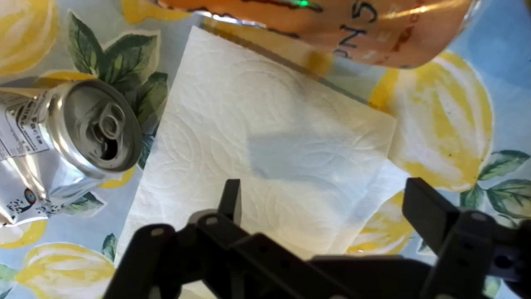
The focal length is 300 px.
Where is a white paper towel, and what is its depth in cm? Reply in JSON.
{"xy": [259, 127], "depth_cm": 19.0}
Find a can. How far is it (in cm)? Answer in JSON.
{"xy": [71, 133], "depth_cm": 15.3}
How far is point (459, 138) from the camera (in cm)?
17.8
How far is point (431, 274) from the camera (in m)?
0.078
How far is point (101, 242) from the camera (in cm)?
23.0
